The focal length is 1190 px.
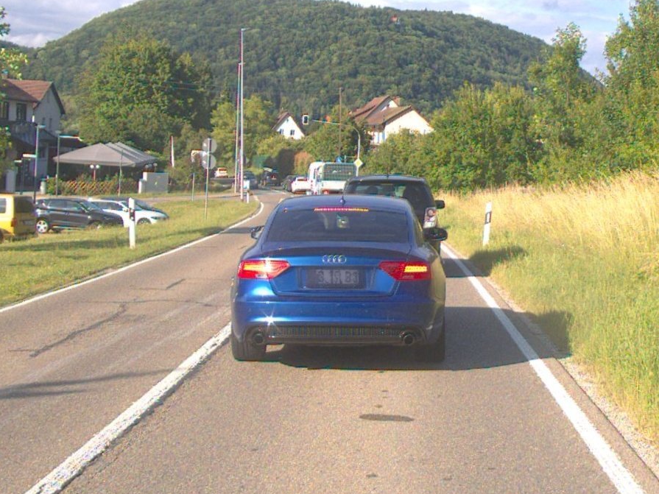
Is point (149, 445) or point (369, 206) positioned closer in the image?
point (149, 445)

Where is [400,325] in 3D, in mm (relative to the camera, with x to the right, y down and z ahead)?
(552, 583, 9326)

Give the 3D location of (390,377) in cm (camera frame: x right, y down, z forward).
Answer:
(49, 98, 943)

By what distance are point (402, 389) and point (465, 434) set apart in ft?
5.09

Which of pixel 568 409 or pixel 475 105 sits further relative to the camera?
pixel 475 105

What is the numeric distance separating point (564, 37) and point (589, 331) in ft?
116

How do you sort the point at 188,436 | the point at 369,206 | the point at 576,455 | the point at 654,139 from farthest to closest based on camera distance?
the point at 654,139, the point at 369,206, the point at 188,436, the point at 576,455

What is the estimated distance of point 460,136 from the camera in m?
67.7

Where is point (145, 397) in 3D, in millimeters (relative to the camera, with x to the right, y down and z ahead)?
(-1274, 1000, 8555)

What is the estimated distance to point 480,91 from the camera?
67.3 metres

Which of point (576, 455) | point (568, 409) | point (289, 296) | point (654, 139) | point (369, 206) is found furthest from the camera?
point (654, 139)

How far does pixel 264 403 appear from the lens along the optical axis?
8.40m

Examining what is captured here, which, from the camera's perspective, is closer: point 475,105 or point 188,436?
point 188,436

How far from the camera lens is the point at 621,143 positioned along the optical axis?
3143cm

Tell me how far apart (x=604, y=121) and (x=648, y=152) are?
2.85 m

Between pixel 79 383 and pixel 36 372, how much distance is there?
552mm

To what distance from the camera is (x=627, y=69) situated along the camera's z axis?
109 feet

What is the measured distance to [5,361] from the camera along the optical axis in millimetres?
10301

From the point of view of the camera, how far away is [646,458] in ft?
22.0

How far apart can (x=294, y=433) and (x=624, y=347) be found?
12.0ft

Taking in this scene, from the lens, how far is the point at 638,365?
909cm

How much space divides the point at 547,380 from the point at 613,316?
2897mm

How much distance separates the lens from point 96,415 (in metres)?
8.00
